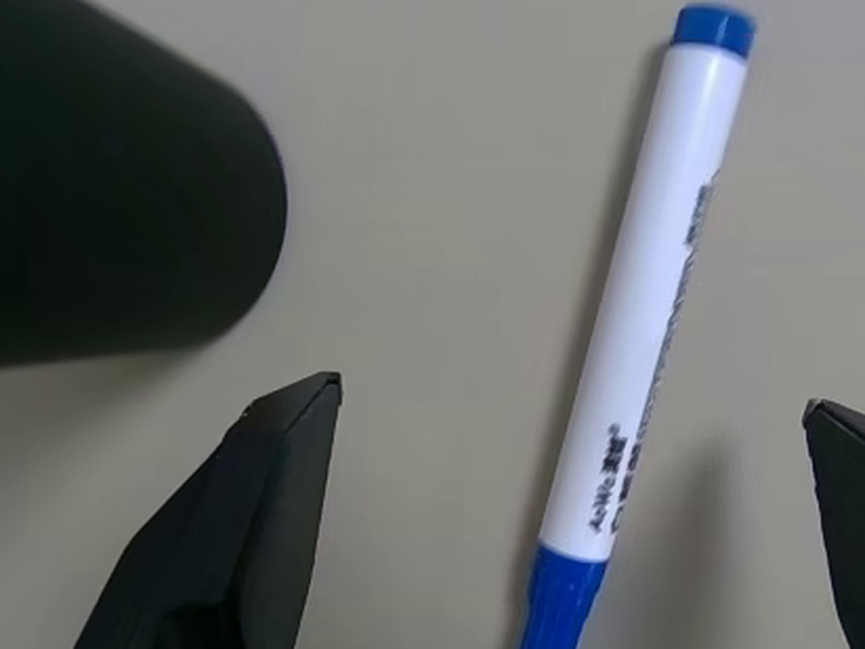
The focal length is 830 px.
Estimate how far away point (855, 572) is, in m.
0.10
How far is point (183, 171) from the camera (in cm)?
13.9
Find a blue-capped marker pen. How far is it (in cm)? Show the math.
Pixel: (700, 87)
Opposite edges: (588, 349), (663, 369)
Apparent size = sqrt((663 - 588)^2 + (369 - 349)^2) = 78 px
Real size: about 1.4 cm
Distance = focal length * real size / apparent size = 830 * 1.4 / 78 = 14.9 cm
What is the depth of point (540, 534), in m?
0.15
